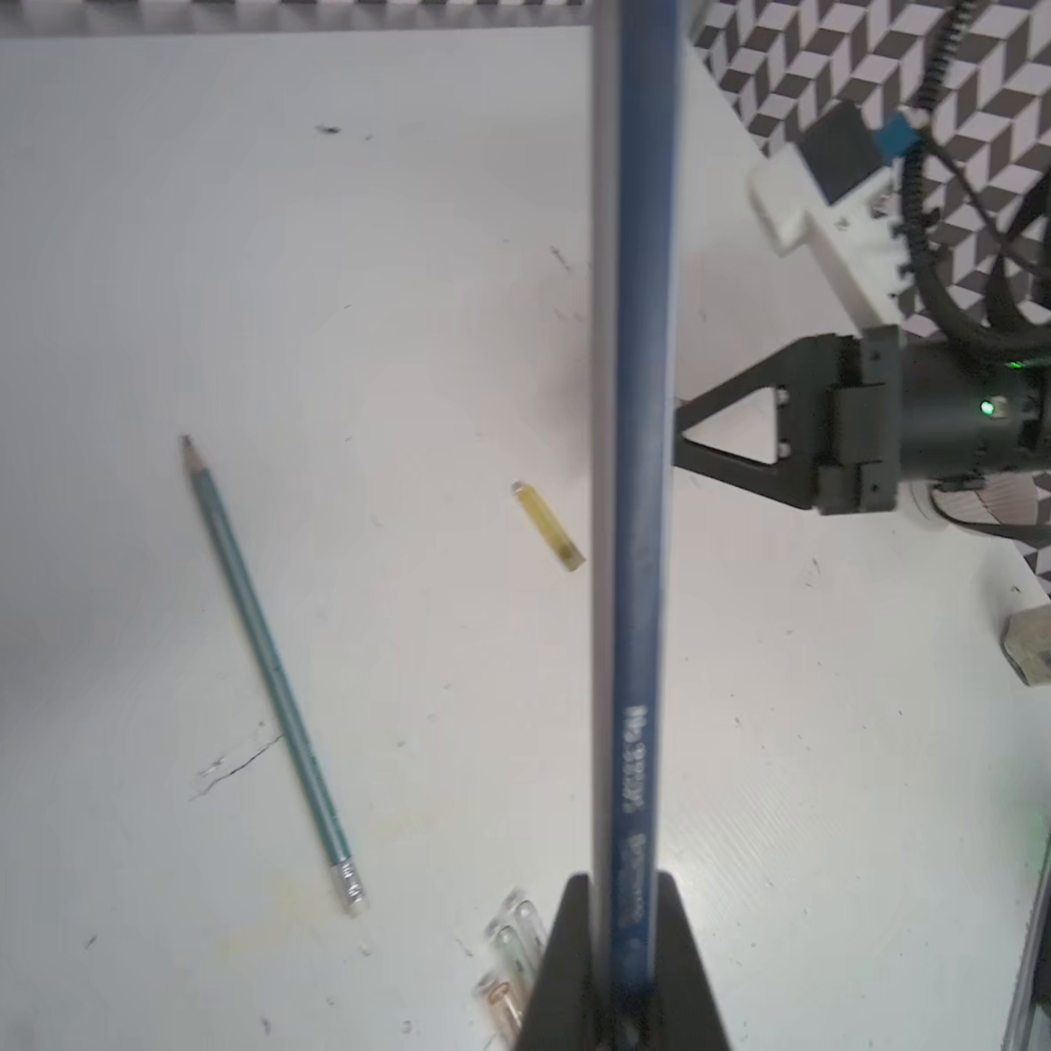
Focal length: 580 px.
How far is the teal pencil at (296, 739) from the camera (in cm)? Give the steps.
Real span ≈ 18.9 cm
Edge pixels: (187, 436), (359, 911)
Apparent span = sqrt((359 - 187)^2 + (911 - 436)^2) = 505 px
Distance = focal length * real span / apparent span = 580 * 18.9 / 505 = 21.7 cm
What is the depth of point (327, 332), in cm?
28.7
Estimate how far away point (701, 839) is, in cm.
30.2
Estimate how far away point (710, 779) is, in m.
0.317
